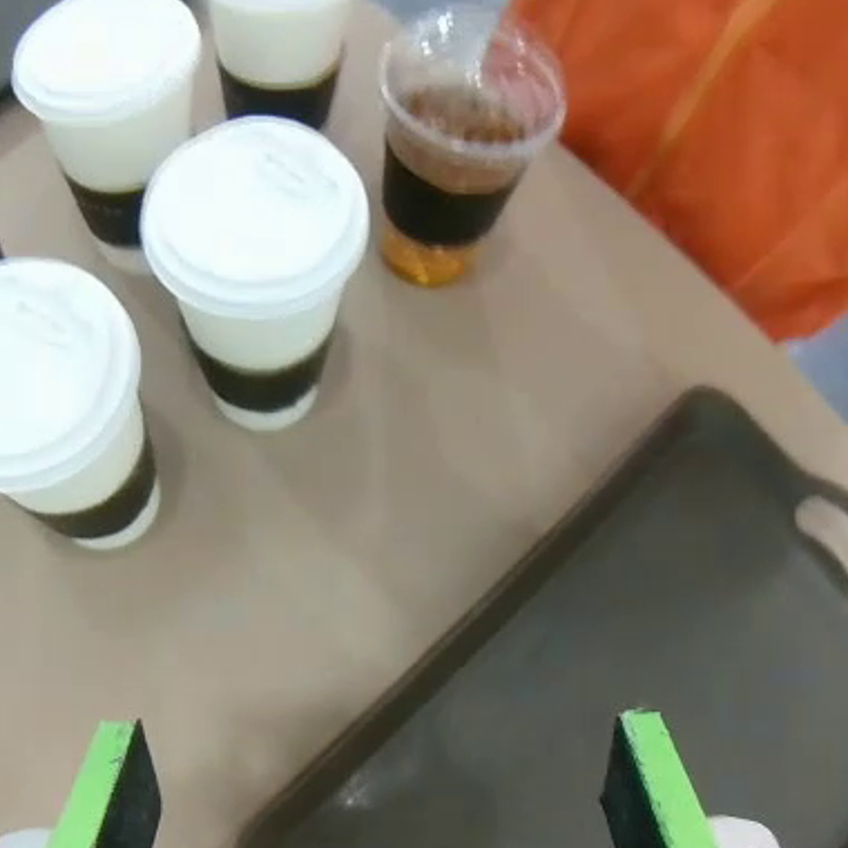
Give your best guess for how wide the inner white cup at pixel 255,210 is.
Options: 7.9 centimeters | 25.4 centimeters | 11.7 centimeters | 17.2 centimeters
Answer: 7.9 centimeters
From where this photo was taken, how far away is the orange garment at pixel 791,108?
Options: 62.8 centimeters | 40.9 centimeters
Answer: 40.9 centimeters
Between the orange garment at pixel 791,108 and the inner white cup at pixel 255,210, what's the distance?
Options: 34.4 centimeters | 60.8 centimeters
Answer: 34.4 centimeters
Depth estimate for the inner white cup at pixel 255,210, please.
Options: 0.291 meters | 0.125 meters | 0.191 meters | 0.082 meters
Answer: 0.291 meters
